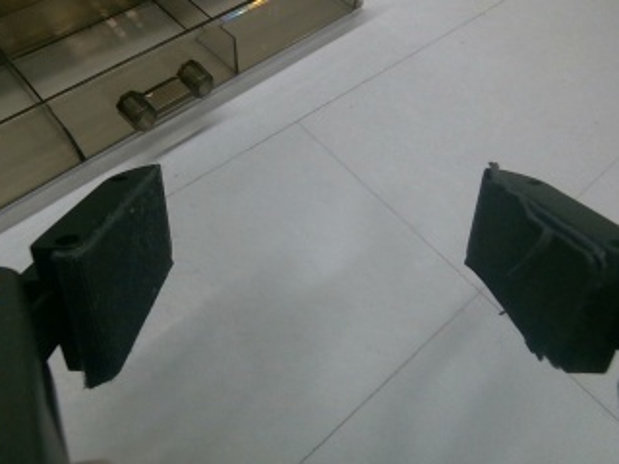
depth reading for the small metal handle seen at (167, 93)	5.8 in
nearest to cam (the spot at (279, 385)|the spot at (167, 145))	the spot at (279, 385)
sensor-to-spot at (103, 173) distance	5.8 in
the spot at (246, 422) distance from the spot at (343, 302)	1.8 in
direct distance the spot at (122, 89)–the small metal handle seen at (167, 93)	0.6 in
